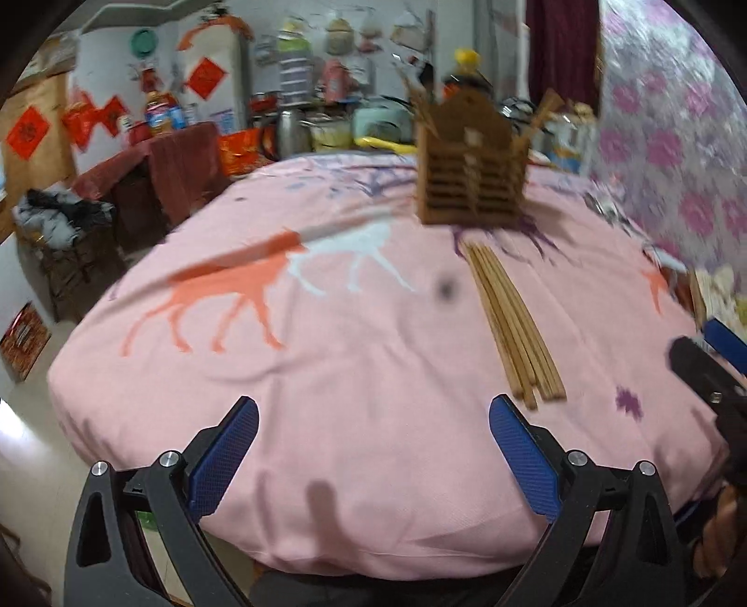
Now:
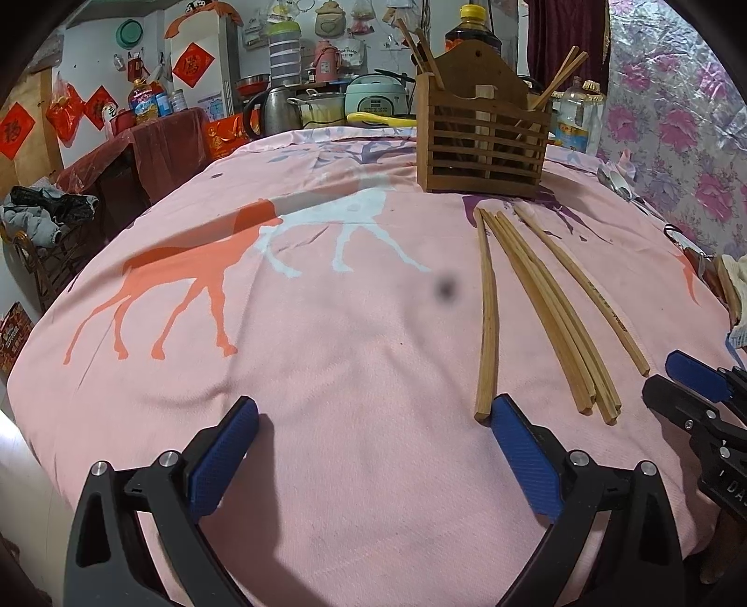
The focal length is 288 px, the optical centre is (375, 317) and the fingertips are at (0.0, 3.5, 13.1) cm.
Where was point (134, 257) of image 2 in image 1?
[179, 272]
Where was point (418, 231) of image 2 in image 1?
[413, 260]
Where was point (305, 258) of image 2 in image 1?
[327, 281]
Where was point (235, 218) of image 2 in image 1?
[267, 244]
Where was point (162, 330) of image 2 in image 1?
[218, 331]
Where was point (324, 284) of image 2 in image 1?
[343, 301]
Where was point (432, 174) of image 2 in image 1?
[428, 210]
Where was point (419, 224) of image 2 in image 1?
[415, 254]
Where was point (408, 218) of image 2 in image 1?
[407, 248]
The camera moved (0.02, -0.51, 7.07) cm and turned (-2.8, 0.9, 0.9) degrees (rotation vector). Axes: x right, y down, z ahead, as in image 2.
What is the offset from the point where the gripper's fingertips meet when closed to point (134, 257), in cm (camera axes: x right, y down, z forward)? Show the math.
In image 1: (179, 272)
Lens distortion: too large to triangulate
Estimated depth ≈ 20.1 cm
Right of the camera ≈ -23.4 cm
Down from the camera ≈ -5.8 cm
From the fingertips = (right, down, depth) − fingertips = (-23.4, -5.8, 20.1) − (0.0, 3.5, 13.1) = (-23.4, -9.3, 7.0) cm
Between the fingers? no
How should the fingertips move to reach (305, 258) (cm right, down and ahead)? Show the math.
In image 1: (327, 281)
Lens distortion: too large to triangulate
Estimated depth ≈ 19.9 cm
Right of the camera ≈ -5.0 cm
Down from the camera ≈ -4.3 cm
From the fingertips = (right, down, depth) − fingertips = (-5.0, -4.3, 19.9) − (0.0, 3.5, 13.1) = (-5.0, -7.8, 6.8) cm
Between the fingers? no
